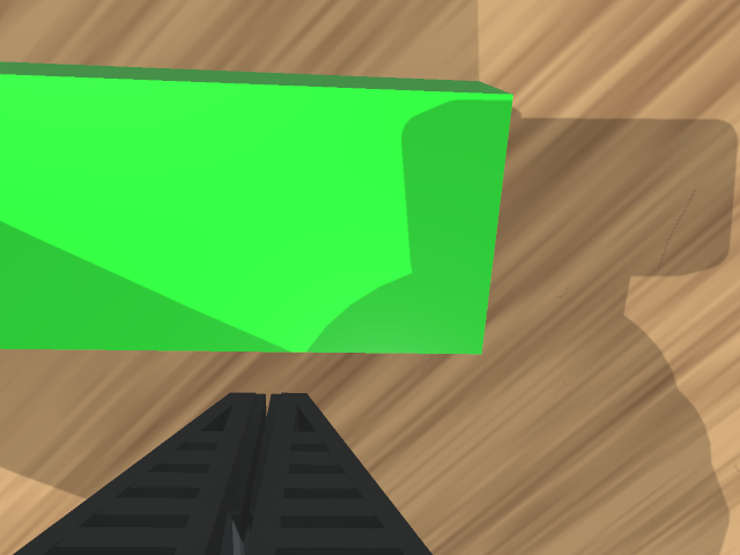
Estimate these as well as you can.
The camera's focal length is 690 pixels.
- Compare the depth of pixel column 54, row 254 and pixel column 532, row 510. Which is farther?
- Pixel column 532, row 510 sits farther back.
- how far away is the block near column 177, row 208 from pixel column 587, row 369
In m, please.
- Approximately 0.126 m.
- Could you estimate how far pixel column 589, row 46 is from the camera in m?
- 0.170 m or so.
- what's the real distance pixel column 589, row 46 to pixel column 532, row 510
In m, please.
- approx 0.139 m
